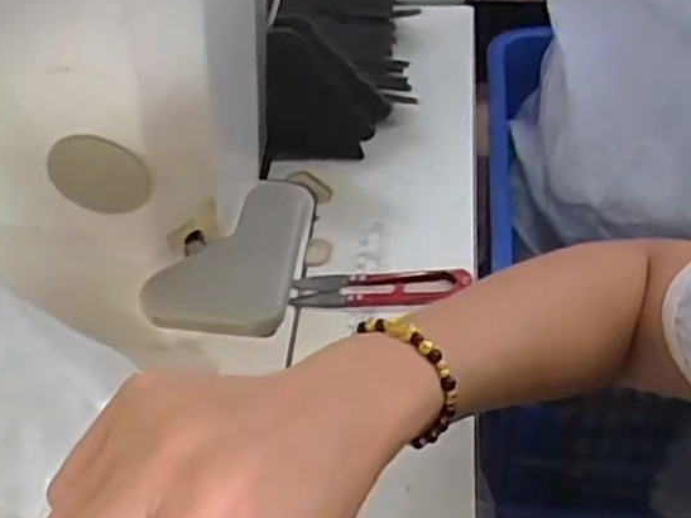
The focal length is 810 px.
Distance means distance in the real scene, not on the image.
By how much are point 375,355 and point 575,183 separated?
0.366 m

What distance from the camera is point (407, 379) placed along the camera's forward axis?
0.283m

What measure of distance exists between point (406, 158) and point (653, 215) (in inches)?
7.01

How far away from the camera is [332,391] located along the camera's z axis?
270mm

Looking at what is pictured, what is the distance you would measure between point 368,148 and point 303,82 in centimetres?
6.7

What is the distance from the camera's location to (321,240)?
538mm

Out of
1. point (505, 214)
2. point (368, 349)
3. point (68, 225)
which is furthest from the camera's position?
point (505, 214)

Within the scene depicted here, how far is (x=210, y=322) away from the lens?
0.389 metres

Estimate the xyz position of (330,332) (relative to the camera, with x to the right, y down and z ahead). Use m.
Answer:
(-0.009, 0.046, 0.500)

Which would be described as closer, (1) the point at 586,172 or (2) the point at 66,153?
(2) the point at 66,153

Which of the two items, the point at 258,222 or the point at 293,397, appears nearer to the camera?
the point at 293,397

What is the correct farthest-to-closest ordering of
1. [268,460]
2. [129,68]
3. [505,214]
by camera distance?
1. [505,214]
2. [129,68]
3. [268,460]

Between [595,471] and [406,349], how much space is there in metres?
0.565

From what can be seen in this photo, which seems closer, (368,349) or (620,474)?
(368,349)

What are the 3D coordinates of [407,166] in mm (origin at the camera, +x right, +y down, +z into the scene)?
(45, -67, 581)

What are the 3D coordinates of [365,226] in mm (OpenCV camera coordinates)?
(14, -21, 541)

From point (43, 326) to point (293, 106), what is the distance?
9.61 inches

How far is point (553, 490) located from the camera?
2.604ft

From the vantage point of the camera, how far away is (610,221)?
586 millimetres

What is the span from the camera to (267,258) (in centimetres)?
42.2

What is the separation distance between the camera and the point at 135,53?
34.3 centimetres

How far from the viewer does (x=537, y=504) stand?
80.3 centimetres

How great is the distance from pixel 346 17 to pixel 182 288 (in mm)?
328
